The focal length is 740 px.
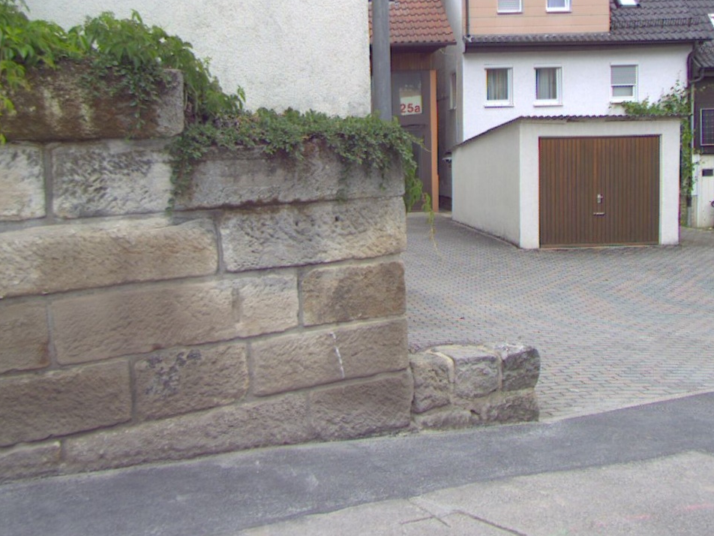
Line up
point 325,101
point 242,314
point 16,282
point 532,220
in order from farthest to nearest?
point 532,220, point 325,101, point 242,314, point 16,282

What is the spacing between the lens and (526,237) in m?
14.9

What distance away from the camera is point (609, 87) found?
2256cm

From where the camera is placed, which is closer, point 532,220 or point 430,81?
point 532,220

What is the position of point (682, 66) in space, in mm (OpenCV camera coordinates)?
(9703, -5808, 22516)

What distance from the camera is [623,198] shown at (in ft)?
49.6

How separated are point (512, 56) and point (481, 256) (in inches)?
410

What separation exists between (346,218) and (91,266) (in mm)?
1335

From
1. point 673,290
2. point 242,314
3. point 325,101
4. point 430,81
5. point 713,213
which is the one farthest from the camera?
point 713,213

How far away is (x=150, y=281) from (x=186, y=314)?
0.23 m

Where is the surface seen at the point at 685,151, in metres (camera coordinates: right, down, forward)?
(9.85, -3.40, 22.85)

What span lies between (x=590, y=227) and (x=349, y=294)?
12.1m

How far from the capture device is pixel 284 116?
13.2 ft

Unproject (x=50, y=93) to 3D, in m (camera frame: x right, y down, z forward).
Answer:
(-1.33, -0.73, 3.08)

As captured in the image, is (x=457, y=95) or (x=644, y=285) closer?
(x=644, y=285)

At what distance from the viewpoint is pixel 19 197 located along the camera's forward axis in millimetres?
3060

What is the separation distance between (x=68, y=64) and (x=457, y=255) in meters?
11.1

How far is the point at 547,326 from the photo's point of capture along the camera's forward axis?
8.13 metres

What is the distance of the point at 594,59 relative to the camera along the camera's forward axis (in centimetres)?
2219

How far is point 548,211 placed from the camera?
1494 centimetres

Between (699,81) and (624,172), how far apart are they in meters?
9.68

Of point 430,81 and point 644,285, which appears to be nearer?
point 644,285

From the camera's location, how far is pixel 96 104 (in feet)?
10.5
